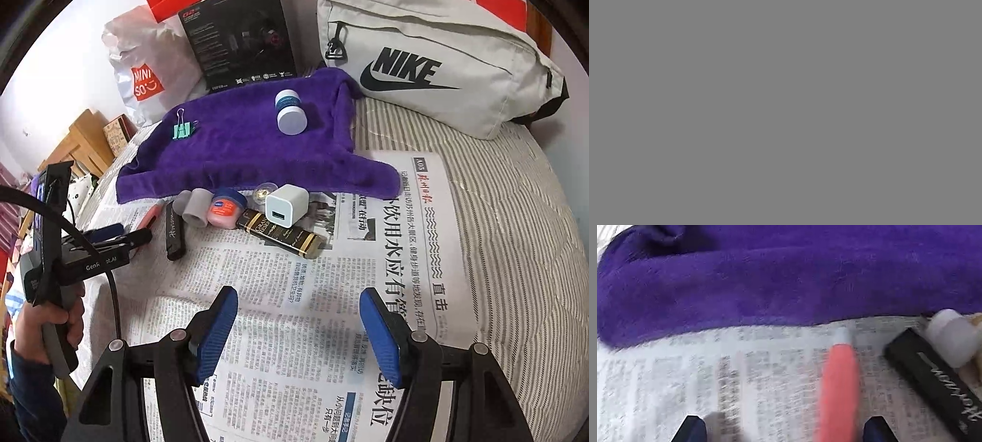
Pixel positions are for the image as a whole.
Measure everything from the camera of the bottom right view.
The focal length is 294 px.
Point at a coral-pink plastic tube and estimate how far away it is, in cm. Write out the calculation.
Pixel: (836, 430)
Endpoints: (816, 426), (857, 429)
Size in pixels = √((857 − 816)² + (429 − 426)²) = 41 px
True size ≈ 1.6 cm
Distance from the camera = focal length × true size / size in pixels = 294 × 1.6 / 41 = 11.5 cm
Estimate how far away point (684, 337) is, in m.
0.146
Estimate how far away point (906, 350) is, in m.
0.130
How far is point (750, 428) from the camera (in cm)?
12.3
